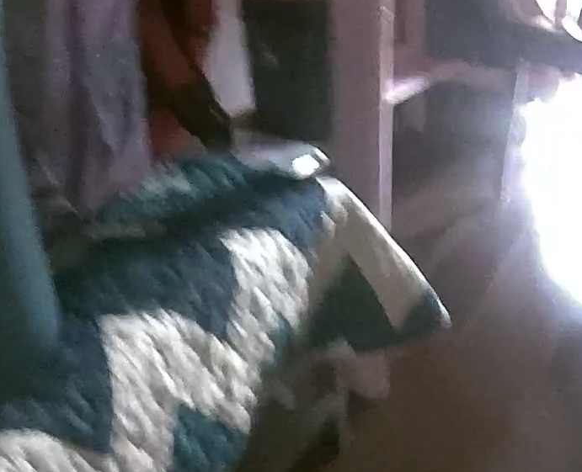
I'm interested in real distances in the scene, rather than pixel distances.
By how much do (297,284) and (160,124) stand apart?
0.870ft

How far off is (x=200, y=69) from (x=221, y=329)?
1.175 feet

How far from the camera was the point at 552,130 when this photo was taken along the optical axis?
1.647 metres

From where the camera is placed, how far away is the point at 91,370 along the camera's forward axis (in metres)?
0.421

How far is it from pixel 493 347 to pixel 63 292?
0.711 m

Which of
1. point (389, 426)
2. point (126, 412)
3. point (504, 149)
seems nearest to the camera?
point (126, 412)

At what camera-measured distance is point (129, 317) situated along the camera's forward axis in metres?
0.465

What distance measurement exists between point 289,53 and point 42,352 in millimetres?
761

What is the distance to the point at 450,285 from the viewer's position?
1134mm

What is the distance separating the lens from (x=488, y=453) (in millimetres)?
779

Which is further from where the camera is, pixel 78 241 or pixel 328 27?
pixel 328 27

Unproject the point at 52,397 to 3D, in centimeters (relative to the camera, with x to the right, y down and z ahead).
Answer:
(-16.5, 10.1, 39.8)

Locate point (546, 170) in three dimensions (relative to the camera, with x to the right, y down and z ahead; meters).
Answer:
(0.662, -0.195, 1.576)

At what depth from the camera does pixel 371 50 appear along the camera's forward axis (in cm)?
66.4

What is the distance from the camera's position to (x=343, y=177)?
29.20 inches

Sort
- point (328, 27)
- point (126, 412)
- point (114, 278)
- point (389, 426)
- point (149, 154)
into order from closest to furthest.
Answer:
point (126, 412)
point (114, 278)
point (149, 154)
point (389, 426)
point (328, 27)

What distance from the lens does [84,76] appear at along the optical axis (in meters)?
0.562

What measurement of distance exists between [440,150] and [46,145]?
1.322 metres

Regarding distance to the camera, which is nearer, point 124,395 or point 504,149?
point 124,395

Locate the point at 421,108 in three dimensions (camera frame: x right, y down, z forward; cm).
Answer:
(35.4, -36.8, 173.9)

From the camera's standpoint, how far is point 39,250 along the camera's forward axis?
1.371ft

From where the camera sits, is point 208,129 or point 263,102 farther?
point 263,102

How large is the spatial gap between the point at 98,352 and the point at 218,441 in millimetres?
140
